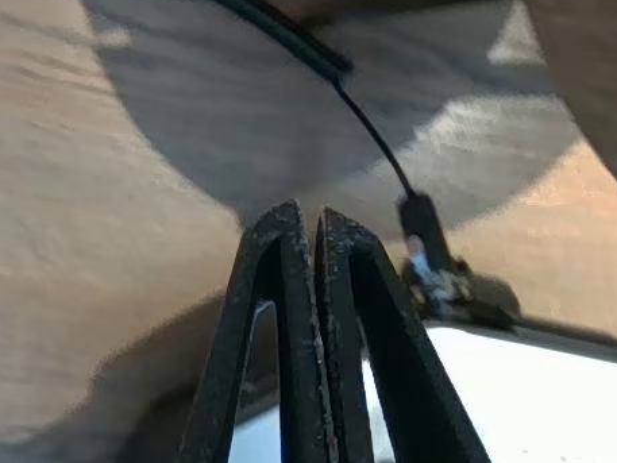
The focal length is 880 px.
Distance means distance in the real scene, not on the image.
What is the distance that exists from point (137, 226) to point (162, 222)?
22 mm

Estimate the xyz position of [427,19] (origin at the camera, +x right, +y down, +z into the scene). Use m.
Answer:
(0.100, -0.182, 0.771)

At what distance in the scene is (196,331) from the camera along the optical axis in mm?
785

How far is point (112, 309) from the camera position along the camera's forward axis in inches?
30.11

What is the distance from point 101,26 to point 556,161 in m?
0.423

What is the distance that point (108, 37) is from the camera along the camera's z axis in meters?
0.713

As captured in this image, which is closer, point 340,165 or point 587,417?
point 587,417

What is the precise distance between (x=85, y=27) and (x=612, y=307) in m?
0.553

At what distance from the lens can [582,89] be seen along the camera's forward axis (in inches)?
12.12

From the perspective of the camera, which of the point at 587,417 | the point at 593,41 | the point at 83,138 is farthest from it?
the point at 83,138

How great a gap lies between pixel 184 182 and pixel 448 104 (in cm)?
24.2

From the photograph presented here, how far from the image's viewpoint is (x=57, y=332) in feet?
2.484

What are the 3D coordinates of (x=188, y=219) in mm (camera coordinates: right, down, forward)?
(-107, -11, 764)

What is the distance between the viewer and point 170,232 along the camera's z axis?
76.3cm

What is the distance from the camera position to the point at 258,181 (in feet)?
2.534

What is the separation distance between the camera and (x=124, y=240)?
29.69 inches

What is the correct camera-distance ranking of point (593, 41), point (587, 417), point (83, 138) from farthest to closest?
point (83, 138), point (587, 417), point (593, 41)

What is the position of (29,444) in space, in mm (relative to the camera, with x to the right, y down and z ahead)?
(-254, 193, 772)

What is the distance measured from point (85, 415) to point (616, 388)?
451 mm

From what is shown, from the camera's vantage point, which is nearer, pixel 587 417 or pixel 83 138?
pixel 587 417

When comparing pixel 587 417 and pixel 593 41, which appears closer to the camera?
pixel 593 41

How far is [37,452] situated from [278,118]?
372mm

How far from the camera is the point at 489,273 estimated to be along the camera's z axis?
2.728 ft
